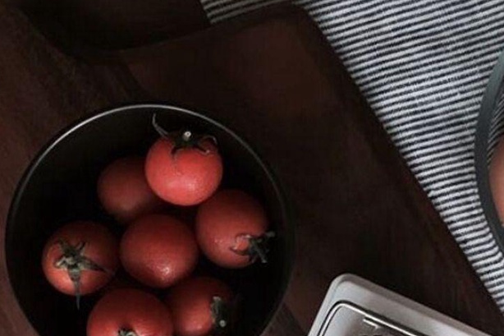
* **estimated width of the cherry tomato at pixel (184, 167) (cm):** 3.4
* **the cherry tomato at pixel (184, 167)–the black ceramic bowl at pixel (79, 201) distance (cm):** 7.1
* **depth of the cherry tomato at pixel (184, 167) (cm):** 68.6
